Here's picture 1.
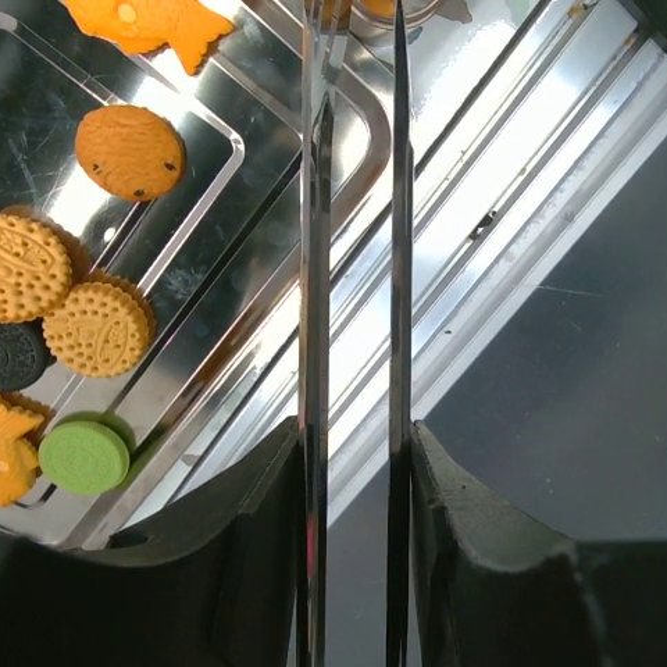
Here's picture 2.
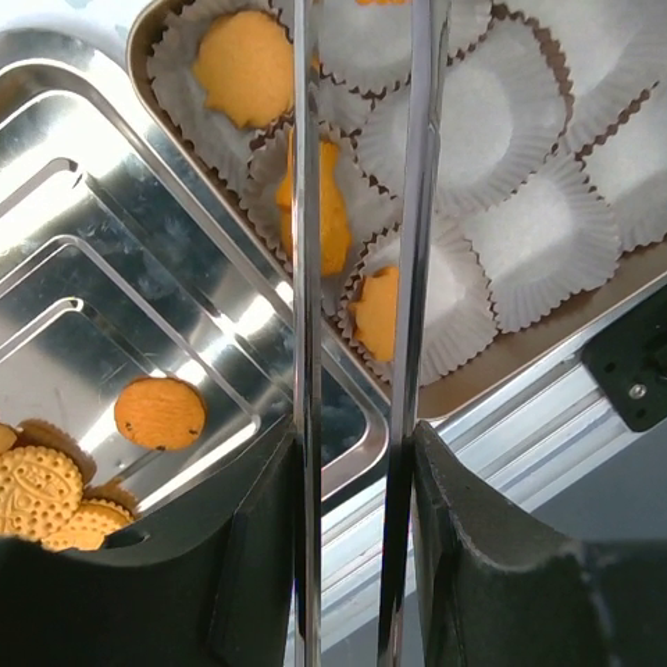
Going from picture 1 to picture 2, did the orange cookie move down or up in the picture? down
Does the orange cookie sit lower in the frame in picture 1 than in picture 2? no
